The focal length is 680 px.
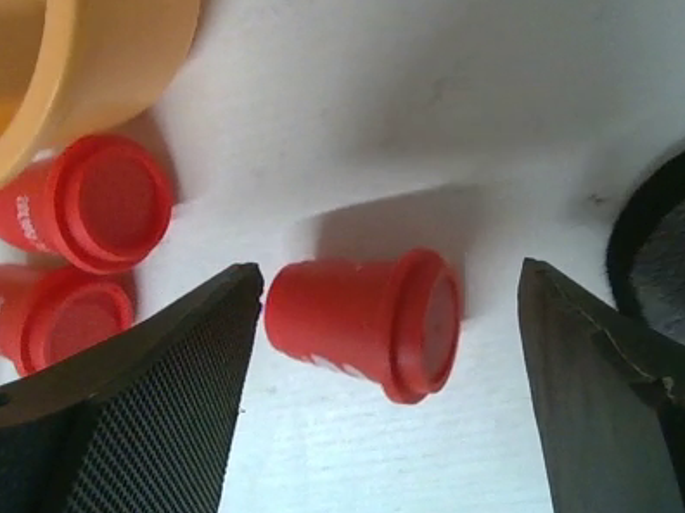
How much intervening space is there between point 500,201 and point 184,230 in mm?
92

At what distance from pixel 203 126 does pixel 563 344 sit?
0.390 ft

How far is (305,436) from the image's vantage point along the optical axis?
206 millimetres

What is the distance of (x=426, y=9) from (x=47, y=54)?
0.279 ft

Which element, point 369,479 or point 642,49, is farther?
point 369,479

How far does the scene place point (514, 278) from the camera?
0.561ft

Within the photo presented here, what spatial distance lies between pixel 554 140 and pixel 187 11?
0.09 m

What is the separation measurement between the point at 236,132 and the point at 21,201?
2.27 inches

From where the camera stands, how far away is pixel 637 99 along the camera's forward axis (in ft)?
0.49

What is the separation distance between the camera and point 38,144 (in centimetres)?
12.7

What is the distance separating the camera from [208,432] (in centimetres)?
11.8

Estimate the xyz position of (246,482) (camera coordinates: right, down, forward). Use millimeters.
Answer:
(-29, 70, 219)

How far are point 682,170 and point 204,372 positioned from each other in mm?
111

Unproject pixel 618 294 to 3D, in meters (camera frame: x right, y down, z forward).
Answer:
(0.067, 0.009, 0.162)

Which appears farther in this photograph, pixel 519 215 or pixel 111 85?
pixel 519 215

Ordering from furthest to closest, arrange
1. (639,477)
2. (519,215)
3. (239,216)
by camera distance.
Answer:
1. (239,216)
2. (519,215)
3. (639,477)

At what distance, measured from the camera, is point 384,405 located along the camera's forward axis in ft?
0.64

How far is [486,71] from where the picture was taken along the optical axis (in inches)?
6.20

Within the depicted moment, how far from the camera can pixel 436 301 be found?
158 mm

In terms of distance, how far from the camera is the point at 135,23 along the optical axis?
0.452 feet

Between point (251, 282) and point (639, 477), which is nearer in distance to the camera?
point (639, 477)

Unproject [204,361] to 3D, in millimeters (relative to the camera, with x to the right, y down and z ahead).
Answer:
(-22, 17, 114)

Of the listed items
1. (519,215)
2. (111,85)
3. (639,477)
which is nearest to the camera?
(639,477)
